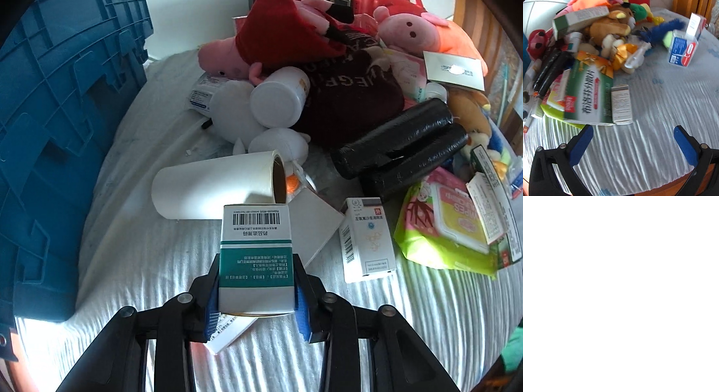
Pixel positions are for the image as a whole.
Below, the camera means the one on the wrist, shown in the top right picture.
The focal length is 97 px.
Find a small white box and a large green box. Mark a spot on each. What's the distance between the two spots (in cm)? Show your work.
Small white box: pixel (621, 104), depth ≈ 15.3 cm
Large green box: pixel (590, 98), depth ≈ 14.3 cm
Gap in the image plane ≈ 4.9 cm
Depth gap = 15.3 − 14.3 = 1.0 cm
Total distance = √(gap in the image plane² + depth gap²) = √(4.9² + 1.0²) = 5.0 cm
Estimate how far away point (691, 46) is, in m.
0.154
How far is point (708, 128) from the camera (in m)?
0.150
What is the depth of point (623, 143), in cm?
15.5
